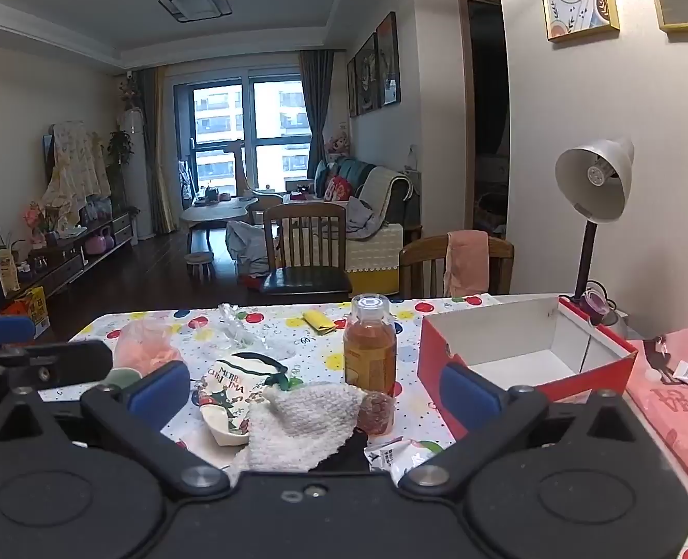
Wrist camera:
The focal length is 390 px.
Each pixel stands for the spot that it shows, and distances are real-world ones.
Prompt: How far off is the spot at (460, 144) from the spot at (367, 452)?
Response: 2.14 meters

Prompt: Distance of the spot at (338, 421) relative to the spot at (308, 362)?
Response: 0.23 meters

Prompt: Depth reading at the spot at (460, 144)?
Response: 2.16 meters

